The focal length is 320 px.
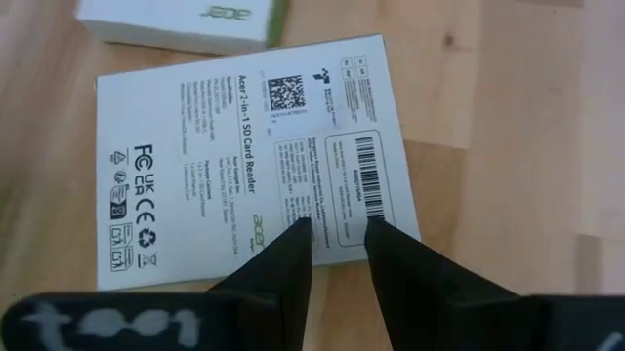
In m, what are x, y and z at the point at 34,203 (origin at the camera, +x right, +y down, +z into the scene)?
(-0.102, 0.009, 0.114)

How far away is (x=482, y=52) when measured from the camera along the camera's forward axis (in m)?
0.11

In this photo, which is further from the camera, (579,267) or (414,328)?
(579,267)

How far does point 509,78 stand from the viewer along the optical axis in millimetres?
109

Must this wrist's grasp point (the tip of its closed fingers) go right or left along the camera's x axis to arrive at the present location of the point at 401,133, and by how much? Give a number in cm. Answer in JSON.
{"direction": "right", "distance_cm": 2.0}

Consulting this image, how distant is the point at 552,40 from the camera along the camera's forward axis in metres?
0.11

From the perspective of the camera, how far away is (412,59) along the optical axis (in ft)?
0.37

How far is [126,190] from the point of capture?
110mm

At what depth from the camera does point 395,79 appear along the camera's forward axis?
11.1cm

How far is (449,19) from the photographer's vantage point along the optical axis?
4.44 inches

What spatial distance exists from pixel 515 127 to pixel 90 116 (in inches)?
5.98

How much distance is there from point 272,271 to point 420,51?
0.300 feet

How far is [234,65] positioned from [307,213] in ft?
0.20

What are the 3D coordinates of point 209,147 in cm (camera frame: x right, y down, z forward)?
(-3.7, -1.1, 11.2)

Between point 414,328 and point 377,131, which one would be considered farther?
point 377,131

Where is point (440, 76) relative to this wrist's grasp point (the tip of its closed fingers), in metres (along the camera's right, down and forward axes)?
(0.034, -0.055, 0.001)

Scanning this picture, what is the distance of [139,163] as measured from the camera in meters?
0.11

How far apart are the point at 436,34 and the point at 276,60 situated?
0.06m

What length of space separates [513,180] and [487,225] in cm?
1.8

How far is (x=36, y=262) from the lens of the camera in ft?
0.36

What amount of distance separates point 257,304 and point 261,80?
0.296ft

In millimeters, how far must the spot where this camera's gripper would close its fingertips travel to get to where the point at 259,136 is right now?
45

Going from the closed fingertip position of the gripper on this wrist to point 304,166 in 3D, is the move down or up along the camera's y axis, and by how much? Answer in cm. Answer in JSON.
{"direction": "up", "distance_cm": 2.3}

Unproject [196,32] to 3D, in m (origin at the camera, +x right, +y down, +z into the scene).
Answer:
(-0.044, -0.054, 0.116)
